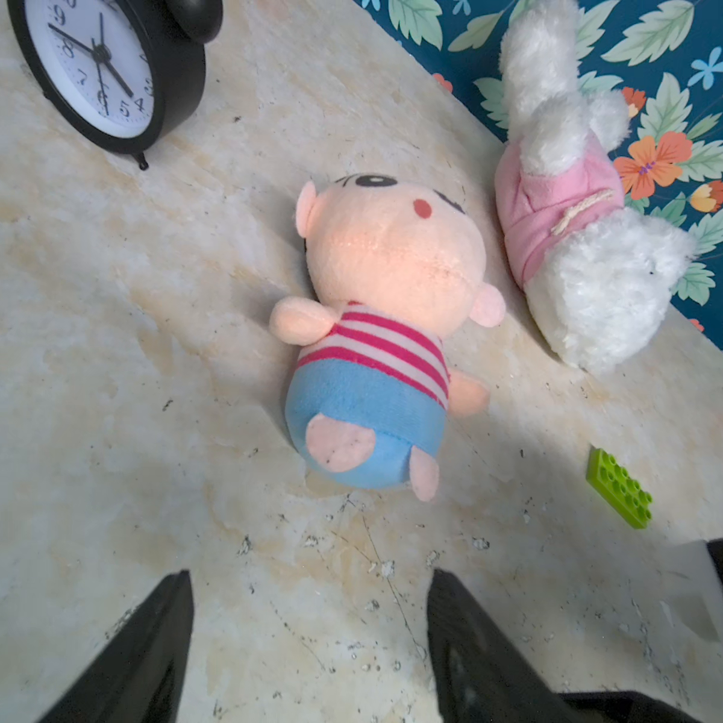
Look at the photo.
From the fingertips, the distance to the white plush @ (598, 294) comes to 308 mm.
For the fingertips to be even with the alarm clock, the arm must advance 185 mm.
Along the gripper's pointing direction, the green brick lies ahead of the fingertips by 195 mm.
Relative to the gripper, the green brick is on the right.
